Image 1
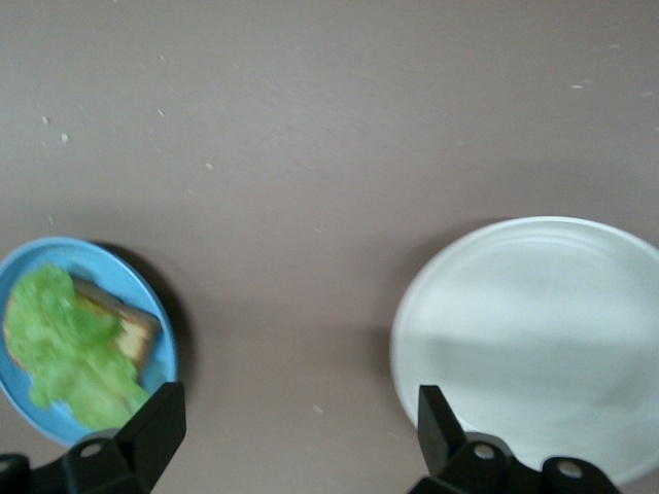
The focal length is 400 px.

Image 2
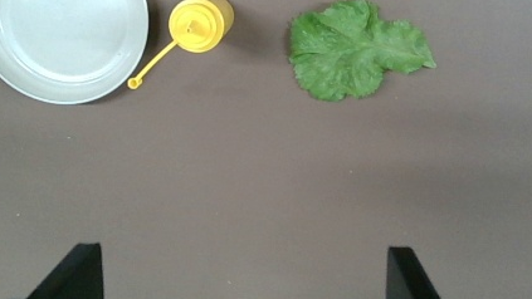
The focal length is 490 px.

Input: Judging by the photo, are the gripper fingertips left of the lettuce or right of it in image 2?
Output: Left.
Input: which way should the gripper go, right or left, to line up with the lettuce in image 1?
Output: Left.
